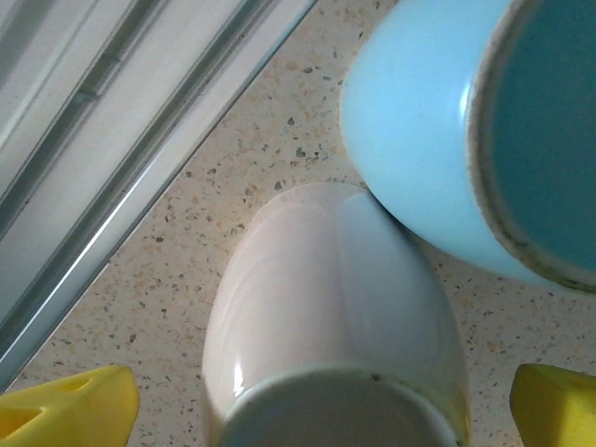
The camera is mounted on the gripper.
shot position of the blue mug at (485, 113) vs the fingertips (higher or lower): Higher.
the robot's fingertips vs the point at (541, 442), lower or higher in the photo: Higher.
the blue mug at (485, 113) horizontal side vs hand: Right.
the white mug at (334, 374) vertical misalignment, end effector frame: 2 cm up.
